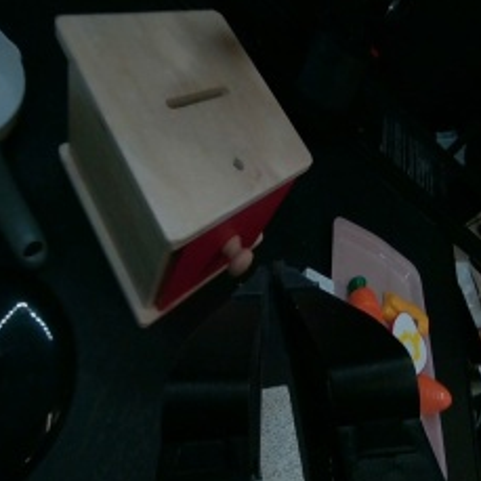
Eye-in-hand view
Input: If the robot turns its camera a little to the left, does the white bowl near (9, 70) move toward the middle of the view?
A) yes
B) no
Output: A) yes
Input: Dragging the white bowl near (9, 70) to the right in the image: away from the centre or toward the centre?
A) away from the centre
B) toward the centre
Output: B) toward the centre
